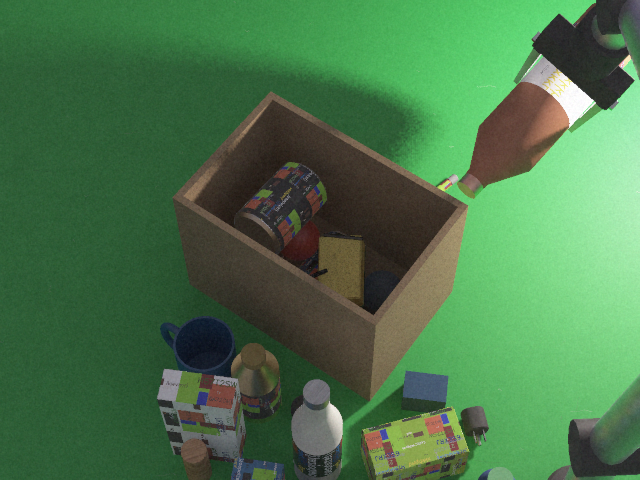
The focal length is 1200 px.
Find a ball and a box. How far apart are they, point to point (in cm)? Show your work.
Ball: pixel (379, 288), depth ≈ 158.0 cm
Box: pixel (415, 447), depth ≈ 145.0 cm
Difference in the image plane ≈ 19.1 cm
Depth difference = 158.0 − 145.0 = 13.0 cm
Distance = √(difference in the image plane² + depth difference²) = √(19.1² + 13.0²) = 23.1 cm
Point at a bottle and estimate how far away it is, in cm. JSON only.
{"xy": [258, 383], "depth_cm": 145.2}
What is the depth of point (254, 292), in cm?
152.5
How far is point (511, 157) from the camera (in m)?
1.511
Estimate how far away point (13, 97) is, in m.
1.816
